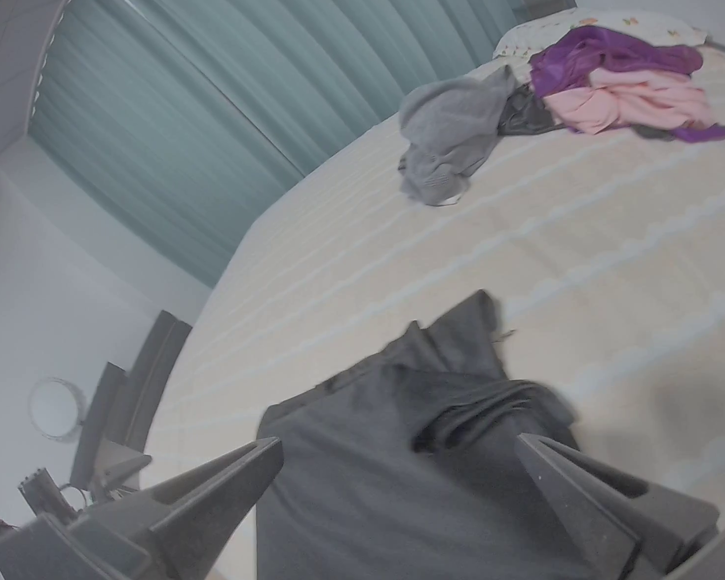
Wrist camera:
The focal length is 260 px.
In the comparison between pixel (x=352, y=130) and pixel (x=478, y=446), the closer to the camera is pixel (x=478, y=446).
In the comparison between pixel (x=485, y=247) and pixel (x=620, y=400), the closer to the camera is pixel (x=620, y=400).
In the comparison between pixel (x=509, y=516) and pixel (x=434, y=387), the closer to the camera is pixel (x=509, y=516).
